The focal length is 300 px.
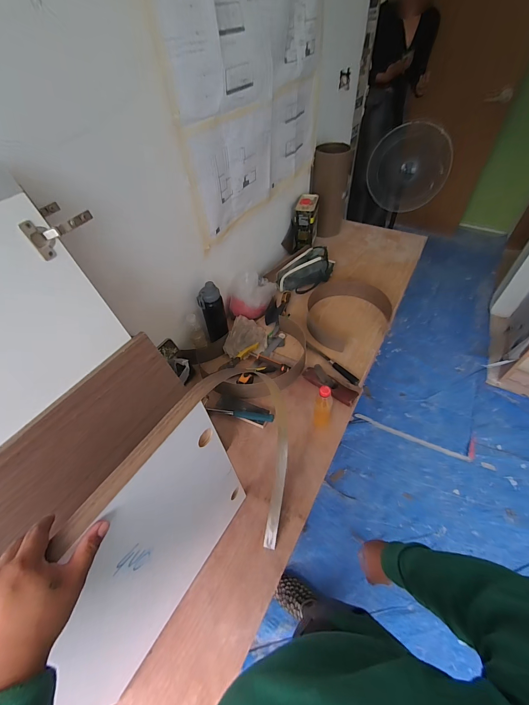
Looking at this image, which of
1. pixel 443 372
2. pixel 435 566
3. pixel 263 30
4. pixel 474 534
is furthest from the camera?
pixel 443 372

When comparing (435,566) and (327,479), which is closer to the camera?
(435,566)

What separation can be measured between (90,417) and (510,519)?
1580 millimetres

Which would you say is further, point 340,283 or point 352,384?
point 340,283

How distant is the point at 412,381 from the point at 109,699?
1717 millimetres

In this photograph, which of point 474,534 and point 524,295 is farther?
point 524,295

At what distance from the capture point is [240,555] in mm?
712

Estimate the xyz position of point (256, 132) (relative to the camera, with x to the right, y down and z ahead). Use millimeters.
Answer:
(-27, -703, 949)

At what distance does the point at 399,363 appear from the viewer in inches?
72.56

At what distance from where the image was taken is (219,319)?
1076 millimetres

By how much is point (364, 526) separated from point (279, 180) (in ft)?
4.80

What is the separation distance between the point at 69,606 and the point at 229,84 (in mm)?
1083

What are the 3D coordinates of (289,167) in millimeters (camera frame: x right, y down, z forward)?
(103, -762, 1224)

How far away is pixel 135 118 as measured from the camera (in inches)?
26.10

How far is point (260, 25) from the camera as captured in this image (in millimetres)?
812

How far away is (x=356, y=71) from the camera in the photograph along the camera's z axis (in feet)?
5.13

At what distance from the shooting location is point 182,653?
1.999 ft

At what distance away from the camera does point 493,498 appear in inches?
50.31

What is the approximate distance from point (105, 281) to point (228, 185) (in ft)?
1.65

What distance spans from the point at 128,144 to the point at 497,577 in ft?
3.21

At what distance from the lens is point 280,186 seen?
4.010 ft

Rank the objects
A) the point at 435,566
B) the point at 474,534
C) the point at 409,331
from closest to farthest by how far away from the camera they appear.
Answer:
the point at 435,566 < the point at 474,534 < the point at 409,331

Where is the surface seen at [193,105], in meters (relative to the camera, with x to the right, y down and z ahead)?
(-0.174, -0.610, 0.734)
